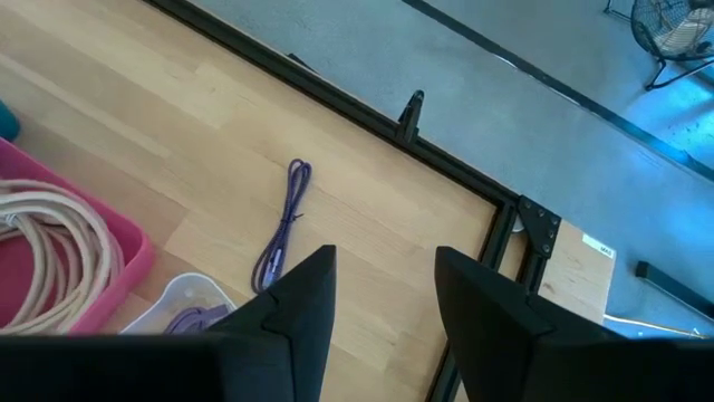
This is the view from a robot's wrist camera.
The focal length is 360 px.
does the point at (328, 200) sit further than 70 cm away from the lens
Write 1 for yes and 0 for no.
0
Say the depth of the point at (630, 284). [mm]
About 1499 mm from the camera.
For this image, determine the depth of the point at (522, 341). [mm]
Close to 62 mm.
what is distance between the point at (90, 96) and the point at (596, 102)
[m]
Roughly 2.073 m in a straight line.
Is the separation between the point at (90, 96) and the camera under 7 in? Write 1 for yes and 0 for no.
0
